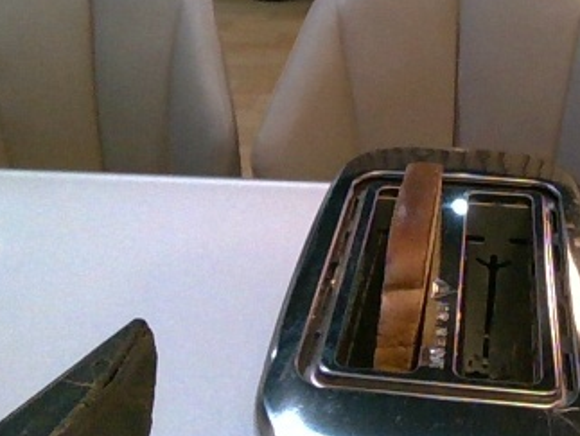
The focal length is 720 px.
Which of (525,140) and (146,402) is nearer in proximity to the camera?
(146,402)

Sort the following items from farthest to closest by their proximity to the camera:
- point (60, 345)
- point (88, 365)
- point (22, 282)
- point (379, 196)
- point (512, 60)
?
point (512, 60), point (22, 282), point (60, 345), point (379, 196), point (88, 365)

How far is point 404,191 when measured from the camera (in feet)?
1.16

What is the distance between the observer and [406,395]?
29.7cm

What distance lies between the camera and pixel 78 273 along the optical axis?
703mm

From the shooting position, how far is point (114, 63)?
101.0cm

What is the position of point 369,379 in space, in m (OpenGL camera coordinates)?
(0.034, -0.069, -0.308)

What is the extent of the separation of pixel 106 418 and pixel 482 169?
0.37m

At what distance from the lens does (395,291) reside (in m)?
0.33

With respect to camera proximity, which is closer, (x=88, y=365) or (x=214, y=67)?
(x=88, y=365)

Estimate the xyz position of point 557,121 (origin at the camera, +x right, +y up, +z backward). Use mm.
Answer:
(335, 121, -858)

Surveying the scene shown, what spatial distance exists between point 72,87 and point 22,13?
114 mm

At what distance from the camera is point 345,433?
11.25 inches

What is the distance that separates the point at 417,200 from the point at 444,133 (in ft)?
1.94

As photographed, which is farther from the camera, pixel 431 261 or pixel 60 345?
pixel 60 345

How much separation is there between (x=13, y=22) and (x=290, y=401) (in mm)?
865

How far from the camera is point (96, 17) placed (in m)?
1.00

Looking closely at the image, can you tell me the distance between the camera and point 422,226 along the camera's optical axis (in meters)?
0.33

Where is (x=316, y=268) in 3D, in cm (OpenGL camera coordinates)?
(1.5, -2.6, -37.6)

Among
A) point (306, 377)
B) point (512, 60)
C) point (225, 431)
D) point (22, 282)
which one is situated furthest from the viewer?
point (512, 60)

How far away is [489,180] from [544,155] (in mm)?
501

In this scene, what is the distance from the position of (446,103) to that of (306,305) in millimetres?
611

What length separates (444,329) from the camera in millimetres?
326
